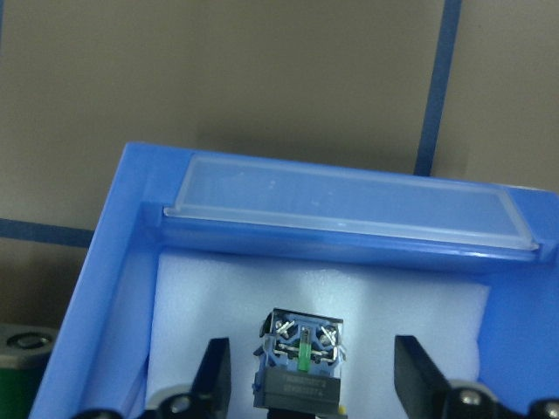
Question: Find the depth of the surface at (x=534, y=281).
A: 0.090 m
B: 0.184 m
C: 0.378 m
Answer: B: 0.184 m

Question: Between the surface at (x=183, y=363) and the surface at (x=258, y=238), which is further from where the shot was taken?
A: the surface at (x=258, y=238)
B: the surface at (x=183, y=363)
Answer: B: the surface at (x=183, y=363)

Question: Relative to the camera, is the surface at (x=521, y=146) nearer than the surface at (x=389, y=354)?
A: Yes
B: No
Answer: B: No

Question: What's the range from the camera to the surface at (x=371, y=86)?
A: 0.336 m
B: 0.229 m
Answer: B: 0.229 m

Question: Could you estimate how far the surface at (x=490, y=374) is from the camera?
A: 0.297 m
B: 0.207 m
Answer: B: 0.207 m

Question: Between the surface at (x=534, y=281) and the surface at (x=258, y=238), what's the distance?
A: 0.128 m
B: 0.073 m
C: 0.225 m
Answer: A: 0.128 m

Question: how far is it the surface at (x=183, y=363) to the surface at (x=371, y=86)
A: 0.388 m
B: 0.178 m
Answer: B: 0.178 m

